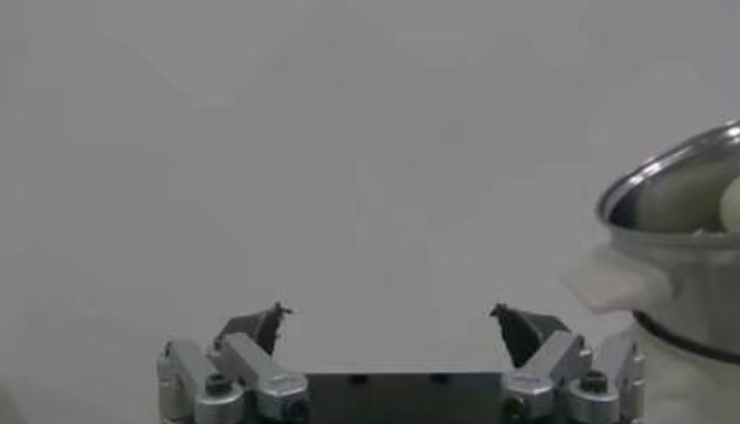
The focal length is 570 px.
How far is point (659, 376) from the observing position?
0.33 meters

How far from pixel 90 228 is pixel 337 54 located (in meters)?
0.31

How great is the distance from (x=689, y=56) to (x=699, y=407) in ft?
1.27

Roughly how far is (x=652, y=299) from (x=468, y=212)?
281mm

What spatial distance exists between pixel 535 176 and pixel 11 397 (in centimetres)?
60.9

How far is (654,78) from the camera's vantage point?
572mm

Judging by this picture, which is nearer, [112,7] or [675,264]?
[675,264]

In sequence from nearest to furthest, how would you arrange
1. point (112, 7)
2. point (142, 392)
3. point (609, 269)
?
point (609, 269)
point (112, 7)
point (142, 392)

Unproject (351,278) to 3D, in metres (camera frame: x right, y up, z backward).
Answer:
(-0.020, -0.068, -0.594)

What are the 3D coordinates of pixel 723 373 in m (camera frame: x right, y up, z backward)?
(0.183, -0.083, -0.299)

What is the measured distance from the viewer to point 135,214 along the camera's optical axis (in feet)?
1.90

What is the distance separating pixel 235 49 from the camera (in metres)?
0.55

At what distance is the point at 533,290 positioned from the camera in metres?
0.60

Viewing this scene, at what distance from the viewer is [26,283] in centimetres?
59.2

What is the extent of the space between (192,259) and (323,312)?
0.15 m

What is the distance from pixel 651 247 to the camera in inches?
12.17

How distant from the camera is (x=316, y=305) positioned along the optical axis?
0.60 m

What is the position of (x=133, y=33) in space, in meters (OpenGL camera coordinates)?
(-0.235, 0.177, -0.551)

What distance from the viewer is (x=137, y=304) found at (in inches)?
23.45

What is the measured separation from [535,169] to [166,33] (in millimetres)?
395

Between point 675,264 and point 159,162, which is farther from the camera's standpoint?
point 159,162

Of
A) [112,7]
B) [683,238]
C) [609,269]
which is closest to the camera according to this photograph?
[683,238]

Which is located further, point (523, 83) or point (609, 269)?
point (523, 83)
